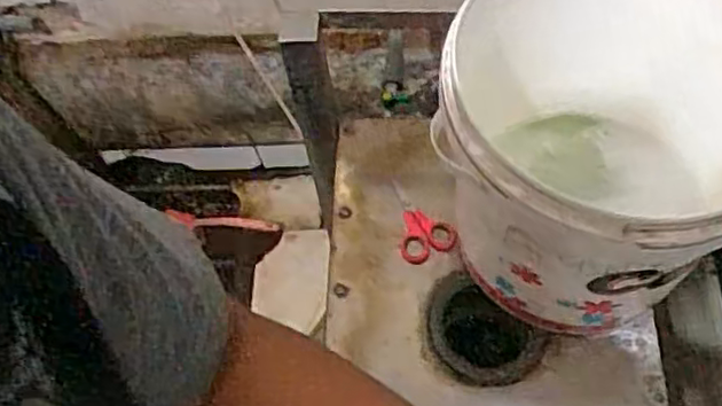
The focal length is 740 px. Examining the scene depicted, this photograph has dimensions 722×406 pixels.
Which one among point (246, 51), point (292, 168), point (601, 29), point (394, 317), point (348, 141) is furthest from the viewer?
point (292, 168)

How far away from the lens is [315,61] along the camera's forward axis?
4.505 feet

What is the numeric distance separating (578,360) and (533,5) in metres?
0.378

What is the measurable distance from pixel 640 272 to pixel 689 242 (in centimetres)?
8.4

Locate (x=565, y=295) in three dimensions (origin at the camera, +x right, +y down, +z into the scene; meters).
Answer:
(0.195, 0.088, 0.688)

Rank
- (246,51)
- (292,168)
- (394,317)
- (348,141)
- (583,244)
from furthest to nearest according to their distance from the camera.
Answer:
(292,168) → (246,51) → (348,141) → (394,317) → (583,244)

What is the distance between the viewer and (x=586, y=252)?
0.587 m

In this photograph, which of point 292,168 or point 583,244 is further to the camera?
point 292,168

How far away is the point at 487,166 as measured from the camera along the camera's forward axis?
22.01 inches

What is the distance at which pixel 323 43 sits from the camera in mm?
1322

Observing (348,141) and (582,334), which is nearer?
(582,334)

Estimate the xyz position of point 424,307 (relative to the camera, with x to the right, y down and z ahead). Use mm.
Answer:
(72, 117, 827)

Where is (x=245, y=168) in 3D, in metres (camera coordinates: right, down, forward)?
(-0.252, -0.078, 1.677)

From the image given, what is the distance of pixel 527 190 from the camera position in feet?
1.787

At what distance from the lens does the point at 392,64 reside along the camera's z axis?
1.339 meters

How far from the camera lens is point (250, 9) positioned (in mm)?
1244

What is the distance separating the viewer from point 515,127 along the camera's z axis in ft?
2.904

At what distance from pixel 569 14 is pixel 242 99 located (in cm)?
88.3

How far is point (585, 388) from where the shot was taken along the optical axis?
76.3cm

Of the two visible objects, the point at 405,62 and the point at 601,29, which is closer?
the point at 601,29

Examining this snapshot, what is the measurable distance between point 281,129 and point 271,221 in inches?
8.83

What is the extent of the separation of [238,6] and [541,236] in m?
0.813

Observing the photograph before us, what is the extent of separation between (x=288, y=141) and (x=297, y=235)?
21.5 cm
